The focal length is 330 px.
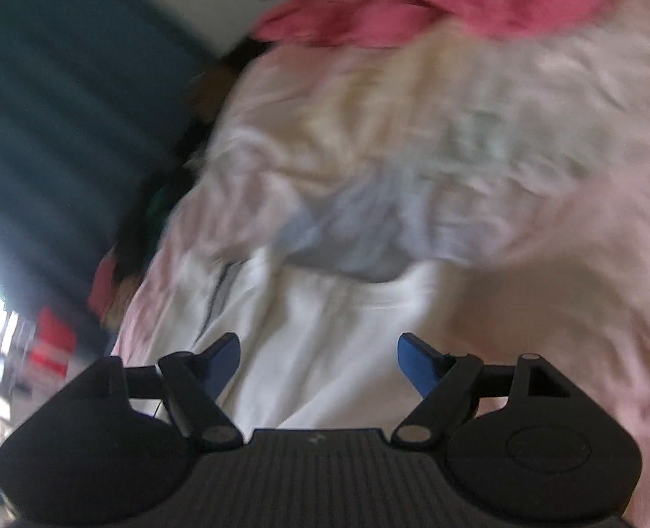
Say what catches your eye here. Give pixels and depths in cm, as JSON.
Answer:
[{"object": "pale blue-grey garment", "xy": [357, 232], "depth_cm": 32.9}, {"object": "pink garment", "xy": [402, 14], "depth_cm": 41.9}, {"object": "pale pink bed sheet", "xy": [513, 205], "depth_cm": 22.7}]

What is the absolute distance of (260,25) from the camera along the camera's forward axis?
0.60 metres

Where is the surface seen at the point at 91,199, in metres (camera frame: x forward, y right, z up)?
(1.268, -1.100, 0.306)

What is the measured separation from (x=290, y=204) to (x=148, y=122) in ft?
4.67

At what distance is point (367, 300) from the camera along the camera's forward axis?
25.1 cm

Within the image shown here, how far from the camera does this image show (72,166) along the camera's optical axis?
1.18 metres

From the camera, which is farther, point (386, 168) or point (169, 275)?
point (169, 275)

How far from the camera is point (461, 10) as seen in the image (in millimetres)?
339

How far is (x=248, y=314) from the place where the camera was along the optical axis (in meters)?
0.33

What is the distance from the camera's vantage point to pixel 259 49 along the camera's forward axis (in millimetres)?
1281

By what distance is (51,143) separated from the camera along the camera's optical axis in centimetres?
107.9

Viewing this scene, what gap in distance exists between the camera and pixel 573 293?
16.6cm

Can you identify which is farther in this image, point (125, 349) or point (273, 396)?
point (125, 349)

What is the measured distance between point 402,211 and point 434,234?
0.05m

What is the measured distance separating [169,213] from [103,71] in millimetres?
921

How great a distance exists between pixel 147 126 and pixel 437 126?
1559 mm

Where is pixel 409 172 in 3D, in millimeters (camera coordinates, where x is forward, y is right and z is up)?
(323, 86, 93)

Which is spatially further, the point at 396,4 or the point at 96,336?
the point at 96,336
